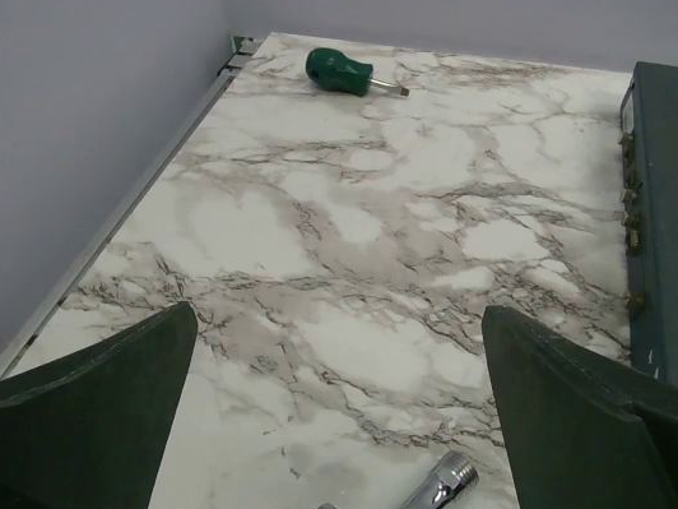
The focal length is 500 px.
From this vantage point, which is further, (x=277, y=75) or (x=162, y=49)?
(x=277, y=75)

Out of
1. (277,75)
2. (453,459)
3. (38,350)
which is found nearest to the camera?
(453,459)

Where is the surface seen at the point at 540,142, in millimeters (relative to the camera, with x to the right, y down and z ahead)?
(170, -94, 410)

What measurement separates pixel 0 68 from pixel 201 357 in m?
0.212

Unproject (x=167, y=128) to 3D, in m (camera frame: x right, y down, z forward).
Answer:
(-0.161, -0.118, 0.476)

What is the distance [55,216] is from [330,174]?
0.200 metres

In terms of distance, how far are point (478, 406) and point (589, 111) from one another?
1.016 ft

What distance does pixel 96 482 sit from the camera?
100 millimetres

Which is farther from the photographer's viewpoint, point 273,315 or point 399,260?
point 399,260

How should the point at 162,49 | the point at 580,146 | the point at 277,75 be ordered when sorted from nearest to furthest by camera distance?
the point at 580,146 < the point at 162,49 < the point at 277,75

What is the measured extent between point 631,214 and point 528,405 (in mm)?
258

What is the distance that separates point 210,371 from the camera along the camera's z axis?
0.286 meters

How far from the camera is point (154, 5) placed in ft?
1.429

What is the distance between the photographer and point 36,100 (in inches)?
13.16

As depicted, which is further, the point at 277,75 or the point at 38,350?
the point at 277,75

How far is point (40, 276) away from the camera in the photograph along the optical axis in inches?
13.77

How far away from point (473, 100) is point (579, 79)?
0.114 meters

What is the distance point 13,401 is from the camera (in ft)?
0.271

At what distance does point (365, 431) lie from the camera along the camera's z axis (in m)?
0.260

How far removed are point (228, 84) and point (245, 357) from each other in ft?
1.055

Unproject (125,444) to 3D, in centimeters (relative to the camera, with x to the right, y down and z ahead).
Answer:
(-4.7, 4.2, 11.1)

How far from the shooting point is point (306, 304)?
31.4 centimetres

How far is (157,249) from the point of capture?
0.349 meters
